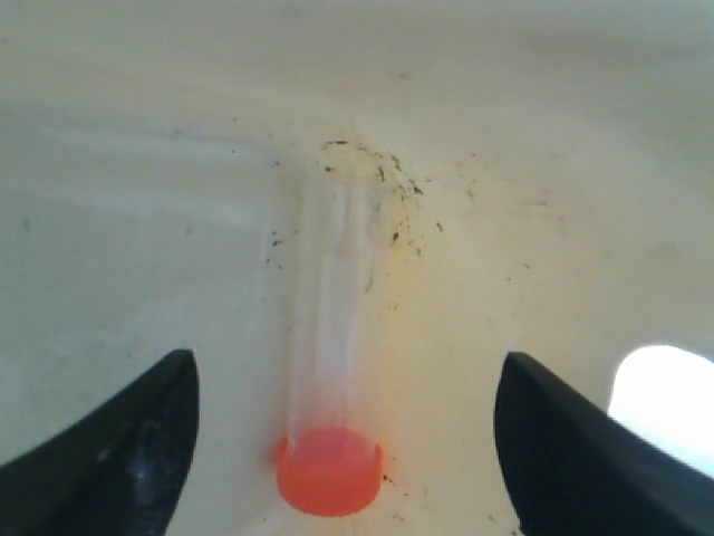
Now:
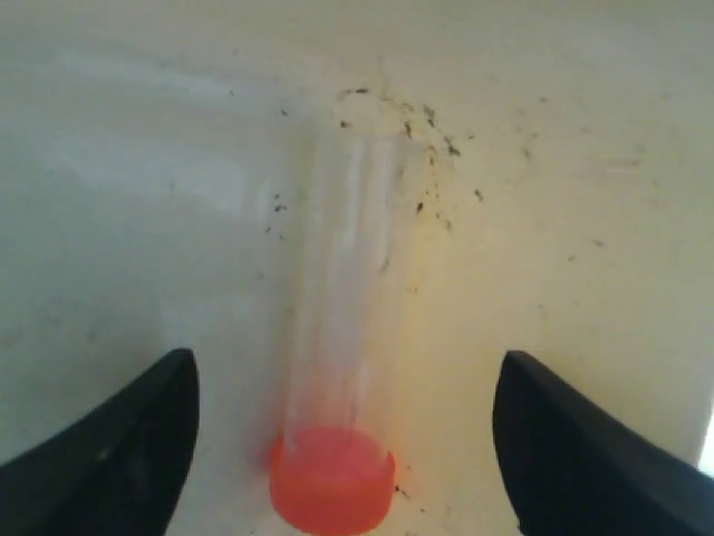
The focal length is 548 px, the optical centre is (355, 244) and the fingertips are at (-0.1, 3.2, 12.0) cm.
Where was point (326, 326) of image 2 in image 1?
[320, 341]
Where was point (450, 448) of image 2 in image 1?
[427, 440]
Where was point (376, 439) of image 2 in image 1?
[366, 435]
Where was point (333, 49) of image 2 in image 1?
[314, 111]
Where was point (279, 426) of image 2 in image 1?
[283, 428]
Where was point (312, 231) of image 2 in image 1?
[305, 261]
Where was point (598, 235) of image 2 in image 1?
[526, 259]
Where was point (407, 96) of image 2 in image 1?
[377, 147]
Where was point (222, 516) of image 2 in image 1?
[236, 506]
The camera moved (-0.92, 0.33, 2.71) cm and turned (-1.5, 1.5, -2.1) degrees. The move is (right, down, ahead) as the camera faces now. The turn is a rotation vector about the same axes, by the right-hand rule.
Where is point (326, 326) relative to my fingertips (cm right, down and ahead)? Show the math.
In image 1: (320, 341)
Lens distortion: small
Without the rotation = (320, 341) rotated by (1.5, -1.5, 2.1) degrees = (302, 325)
Parallax in x = 302 - 326 = -24 px
Pixels from centre = 302 - 355 = -53 px
Depth = (focal length * move right - pixels from centre * move ahead) / parallax = (548 * (-0.92) - (-53) * 2.71) / (-24) = (-504.16 - (-143.63)) / (-24) = -360.53 / (-24) = 15.0 cm
Right of the camera = (x - centre x) * depth / focal length = (326 - 355) * 15.0 / 548 = -0.8 cm
Down from the camera = (y - centre y) * depth / focal length = (326 - 244) * 15.0 / 548 = 2.2 cm
Offset = (right, down, depth) - fingertips = (-0.8, 2.2, 15.0) - (-0.1, 3.2, 12.0) = (-0.7, -1.0, 3.0) cm
Between the fingers? no
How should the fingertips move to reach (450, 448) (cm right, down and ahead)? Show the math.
In image 1: (427, 440)
Lens distortion: small
Without the rotation = (427, 440) rotated by (1.5, -1.5, 2.1) degrees = (405, 426)
Parallax in x = 405 - 450 = -45 px
Pixels from centre = 405 - 355 = 50 px
Depth = (focal length * move right - pixels from centre * move ahead) / parallax = (548 * (-0.92) - 50 * 2.71) / (-45) = (-504.16 - 135.5) / (-45) = -639.66 / (-45) = 14.2 cm
Right of the camera = (x - centre x) * depth / focal length = (450 - 355) * 14.2 / 548 = 2.5 cm
Down from the camera = (y - centre y) * depth / focal length = (448 - 244) * 14.2 / 548 = 5.3 cm
Offset = (right, down, depth) - fingertips = (2.5, 5.3, 14.2) - (-0.1, 3.2, 12.0) = (2.6, 2.1, 2.2) cm
Between the fingers? no
